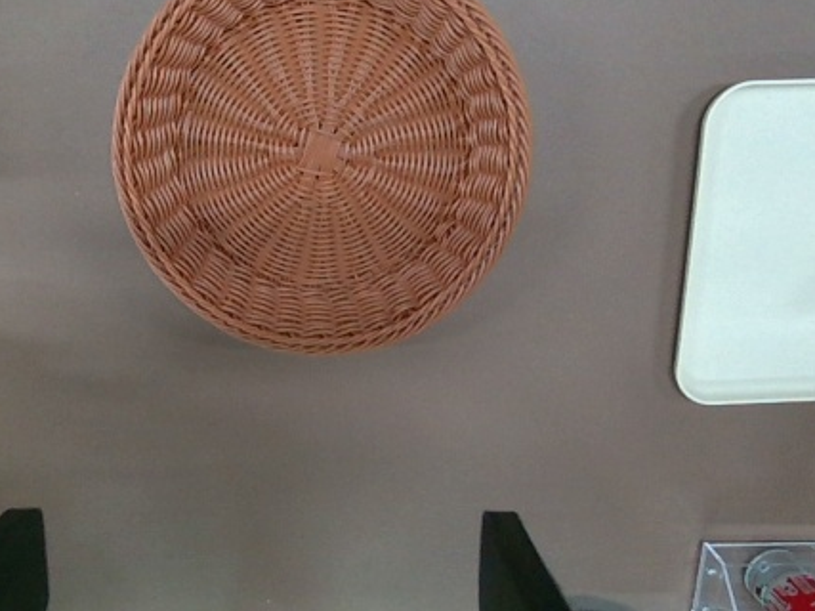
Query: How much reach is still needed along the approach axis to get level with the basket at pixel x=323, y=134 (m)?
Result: ~0.412 metres
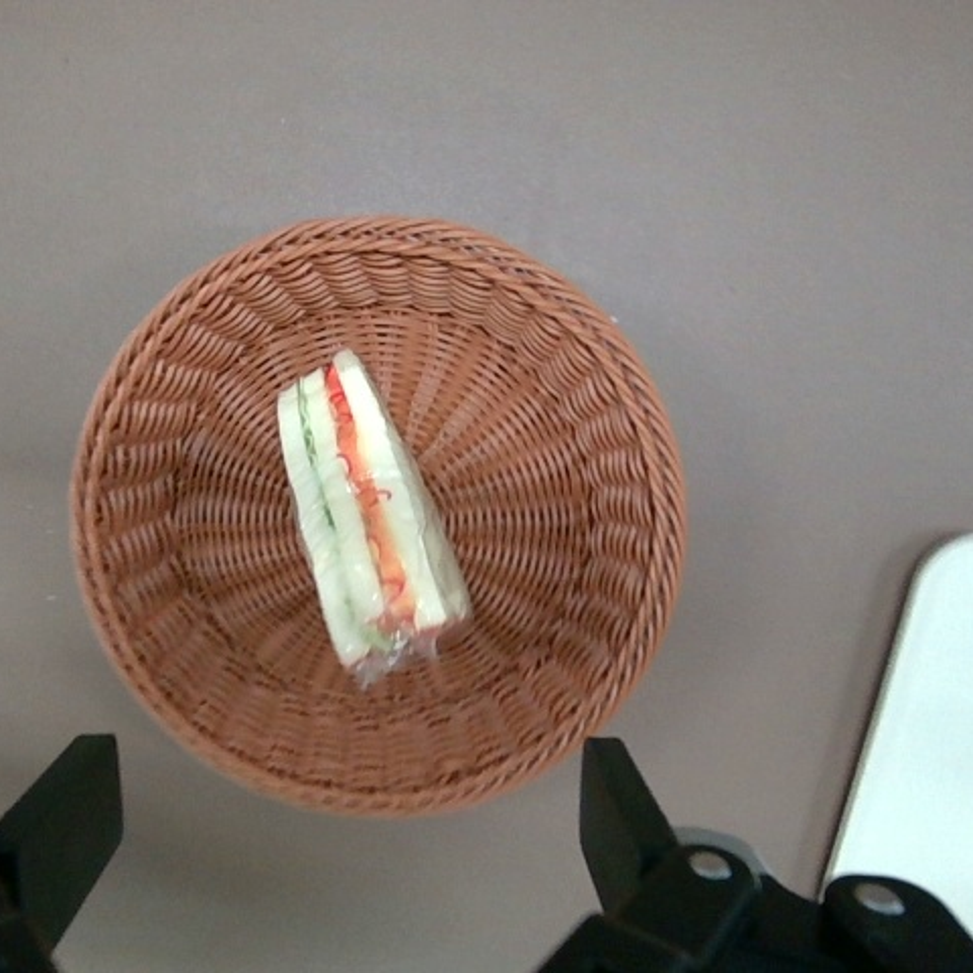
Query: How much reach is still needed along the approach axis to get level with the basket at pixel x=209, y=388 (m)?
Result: ~0.254 metres
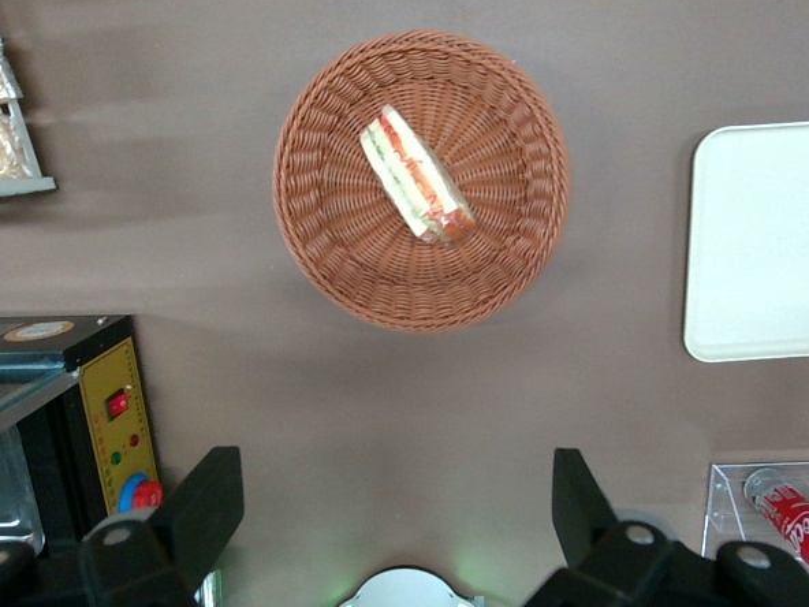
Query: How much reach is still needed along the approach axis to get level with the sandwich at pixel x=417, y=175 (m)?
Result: ~0.330 metres
